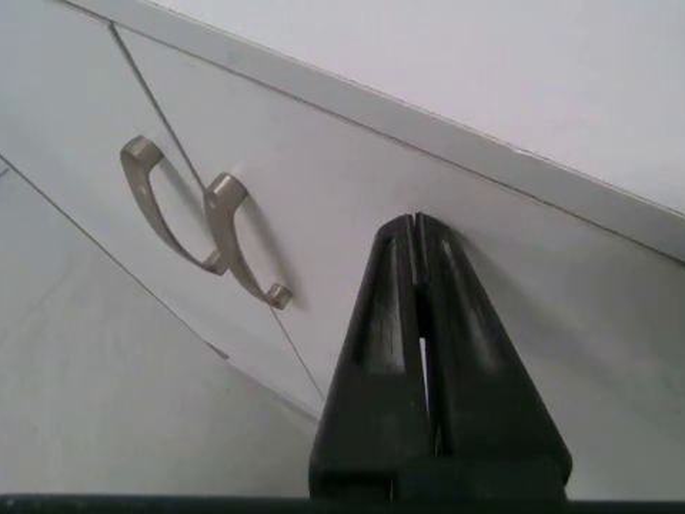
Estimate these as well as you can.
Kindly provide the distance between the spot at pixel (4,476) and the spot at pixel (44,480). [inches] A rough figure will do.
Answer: 3
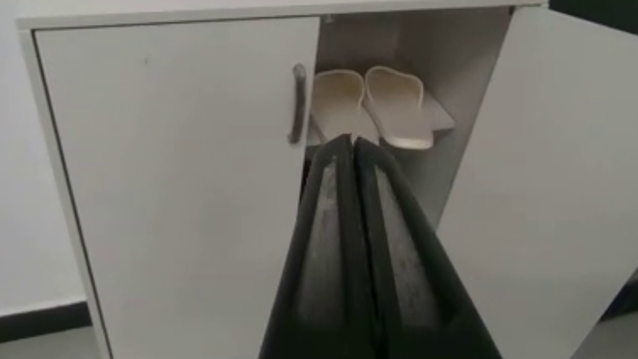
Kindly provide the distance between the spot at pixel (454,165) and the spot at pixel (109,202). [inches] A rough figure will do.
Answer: 18
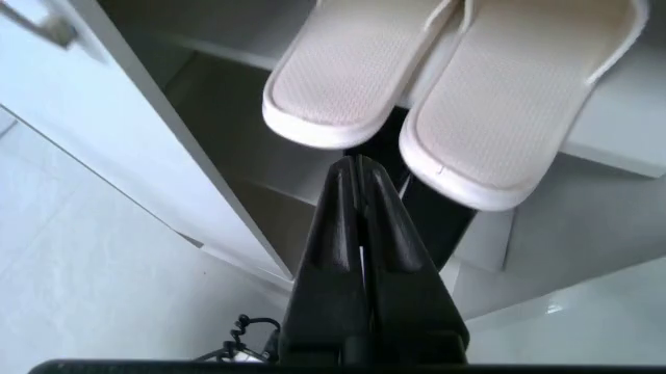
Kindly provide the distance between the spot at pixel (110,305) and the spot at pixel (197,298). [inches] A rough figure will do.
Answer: 8
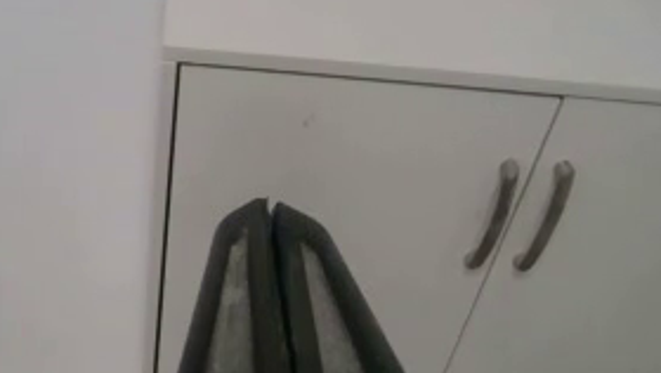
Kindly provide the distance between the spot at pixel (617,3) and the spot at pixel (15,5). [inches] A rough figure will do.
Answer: 21
